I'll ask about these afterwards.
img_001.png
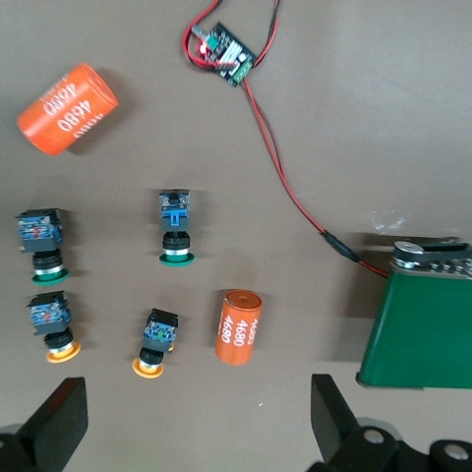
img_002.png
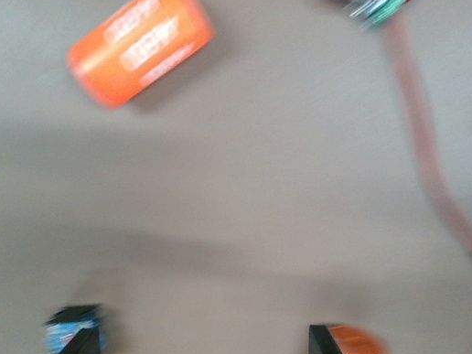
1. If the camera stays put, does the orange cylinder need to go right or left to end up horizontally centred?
right
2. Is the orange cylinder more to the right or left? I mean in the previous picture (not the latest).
left
